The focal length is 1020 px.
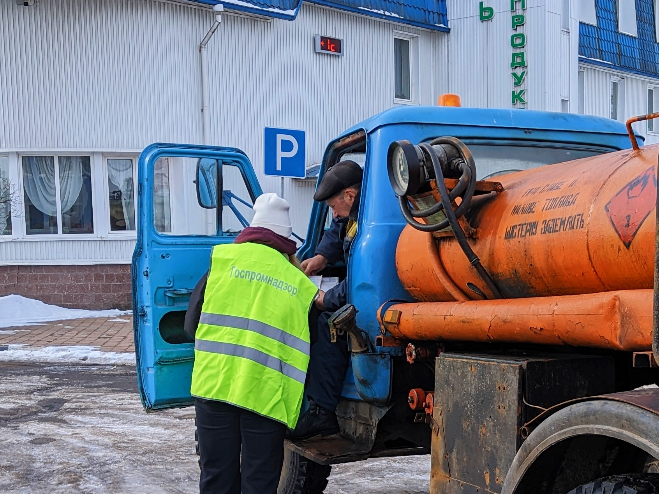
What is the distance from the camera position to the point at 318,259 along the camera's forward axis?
495 centimetres

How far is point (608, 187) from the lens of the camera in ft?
10.7

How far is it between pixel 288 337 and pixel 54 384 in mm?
7575

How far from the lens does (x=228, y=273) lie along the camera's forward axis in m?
4.57

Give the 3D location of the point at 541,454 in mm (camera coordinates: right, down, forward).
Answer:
(626, 612, 2929)

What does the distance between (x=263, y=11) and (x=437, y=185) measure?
53.6 ft

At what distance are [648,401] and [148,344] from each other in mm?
3614

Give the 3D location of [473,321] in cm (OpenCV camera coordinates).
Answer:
(54, 28, 378)

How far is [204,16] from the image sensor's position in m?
19.3

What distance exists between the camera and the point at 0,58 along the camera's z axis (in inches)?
723

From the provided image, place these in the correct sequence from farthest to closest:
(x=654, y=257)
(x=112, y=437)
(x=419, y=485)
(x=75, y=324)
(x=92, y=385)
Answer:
(x=75, y=324) > (x=92, y=385) > (x=112, y=437) > (x=419, y=485) > (x=654, y=257)

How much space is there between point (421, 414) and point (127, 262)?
14.6 metres

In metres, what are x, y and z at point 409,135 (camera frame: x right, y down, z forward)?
(0.37, -0.51, 4.77)

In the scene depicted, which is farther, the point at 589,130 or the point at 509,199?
the point at 589,130

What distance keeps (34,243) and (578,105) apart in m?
14.1

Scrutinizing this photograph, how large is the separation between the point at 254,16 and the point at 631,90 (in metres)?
14.9

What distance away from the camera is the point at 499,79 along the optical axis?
2178 centimetres

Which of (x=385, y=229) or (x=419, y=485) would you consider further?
(x=419, y=485)

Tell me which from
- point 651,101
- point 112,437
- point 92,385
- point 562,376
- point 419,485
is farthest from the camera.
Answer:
point 651,101

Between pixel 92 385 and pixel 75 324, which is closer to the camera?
pixel 92 385

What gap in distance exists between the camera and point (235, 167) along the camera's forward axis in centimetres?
653

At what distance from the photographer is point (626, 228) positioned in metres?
3.09

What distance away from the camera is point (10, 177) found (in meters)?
18.6
